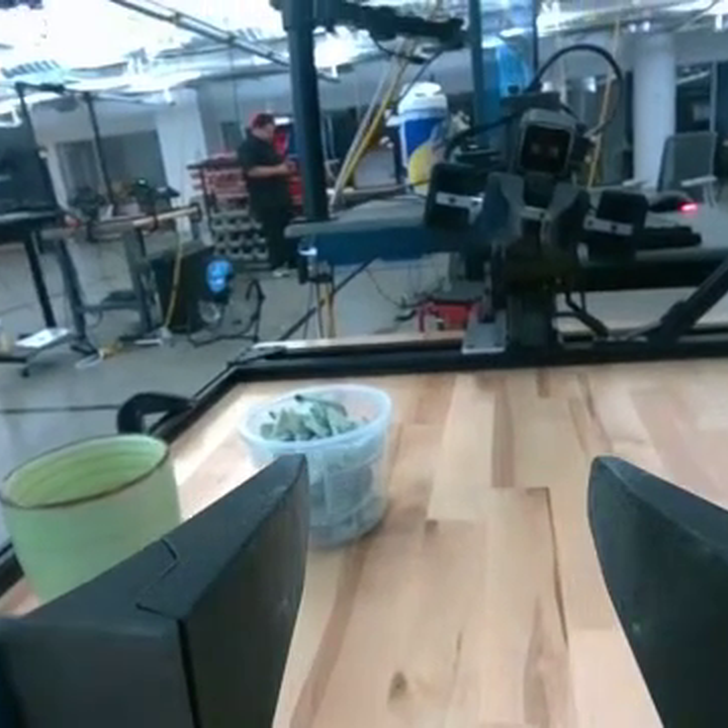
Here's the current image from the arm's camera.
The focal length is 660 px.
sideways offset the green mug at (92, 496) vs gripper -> left by 6.1 in
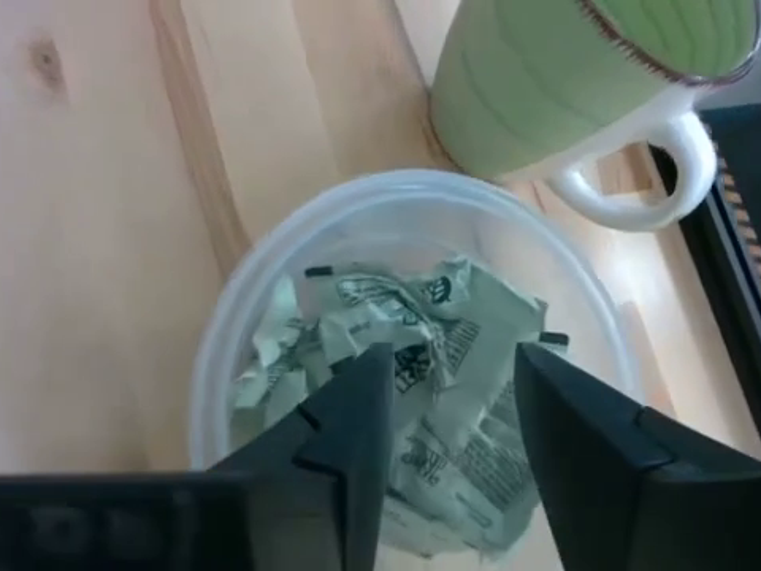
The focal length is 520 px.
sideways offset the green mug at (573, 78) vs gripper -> right by 1.4 in
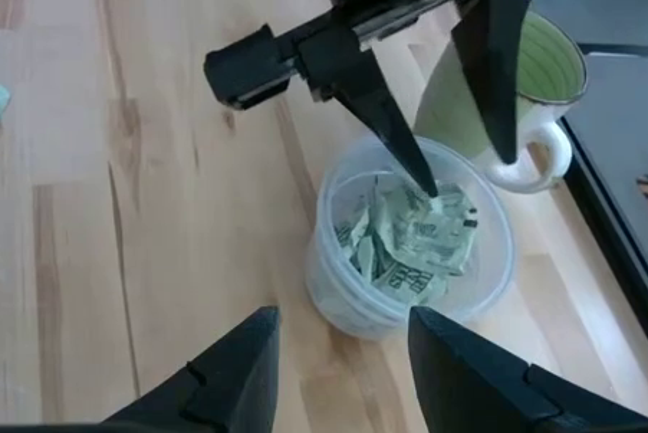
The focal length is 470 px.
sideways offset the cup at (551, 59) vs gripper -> right by 6.0 in
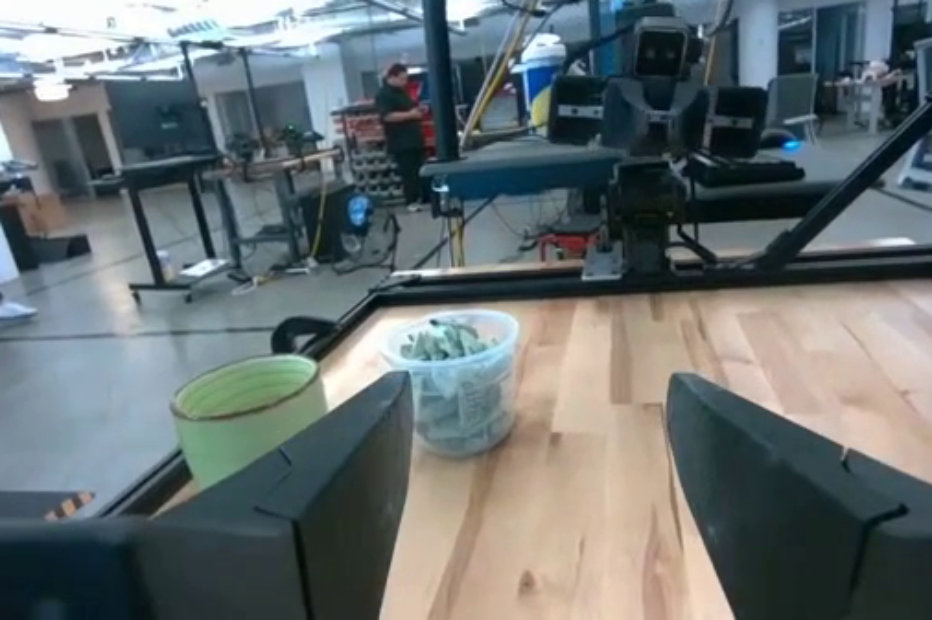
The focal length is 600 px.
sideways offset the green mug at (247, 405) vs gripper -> left by 6.0 in
